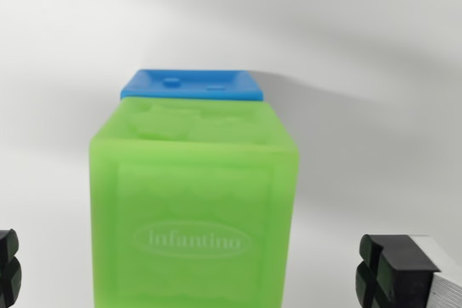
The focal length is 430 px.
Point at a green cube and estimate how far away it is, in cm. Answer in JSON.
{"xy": [194, 176], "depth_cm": 11.0}
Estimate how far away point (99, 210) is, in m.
0.113
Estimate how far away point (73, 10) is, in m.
0.200
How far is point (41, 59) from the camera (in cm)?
20.7
